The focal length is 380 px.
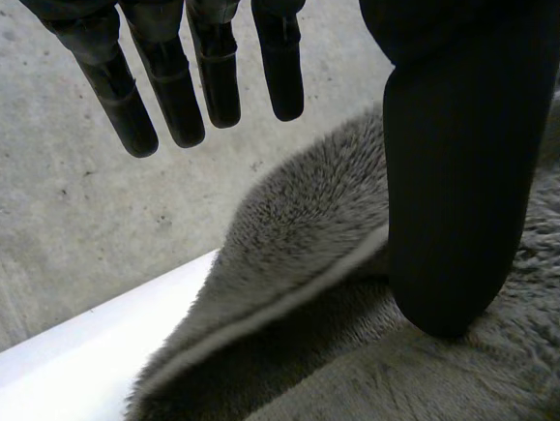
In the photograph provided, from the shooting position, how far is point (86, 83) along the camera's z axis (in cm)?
52.0

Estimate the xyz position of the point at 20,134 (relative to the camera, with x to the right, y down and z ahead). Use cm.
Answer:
(-31.6, -9.3, 46.0)

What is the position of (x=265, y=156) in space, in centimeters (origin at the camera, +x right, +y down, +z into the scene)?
(-2.7, -10.2, 71.4)

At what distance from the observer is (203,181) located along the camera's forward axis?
62.0 cm

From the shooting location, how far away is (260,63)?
0.737 metres

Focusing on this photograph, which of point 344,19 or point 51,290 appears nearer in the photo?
point 51,290

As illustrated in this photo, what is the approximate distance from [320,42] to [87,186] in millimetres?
622

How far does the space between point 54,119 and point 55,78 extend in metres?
0.056

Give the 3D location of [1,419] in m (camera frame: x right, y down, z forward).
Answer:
(-0.210, 0.158, 0.285)

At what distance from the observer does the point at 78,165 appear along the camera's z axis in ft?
1.634

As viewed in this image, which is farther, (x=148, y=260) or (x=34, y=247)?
(x=148, y=260)

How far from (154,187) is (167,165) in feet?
0.140

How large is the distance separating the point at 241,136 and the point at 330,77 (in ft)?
1.047

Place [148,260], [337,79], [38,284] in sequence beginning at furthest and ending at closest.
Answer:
[337,79], [148,260], [38,284]

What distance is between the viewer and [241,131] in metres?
0.686

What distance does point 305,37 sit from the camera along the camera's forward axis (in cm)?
83.9

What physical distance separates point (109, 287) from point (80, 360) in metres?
0.160

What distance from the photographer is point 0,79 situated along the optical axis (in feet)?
1.488

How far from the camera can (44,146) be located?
47.4 centimetres

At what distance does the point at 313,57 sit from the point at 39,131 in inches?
23.10

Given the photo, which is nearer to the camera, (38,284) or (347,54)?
(38,284)

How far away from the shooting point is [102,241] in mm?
505

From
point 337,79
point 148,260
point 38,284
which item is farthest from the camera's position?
point 337,79
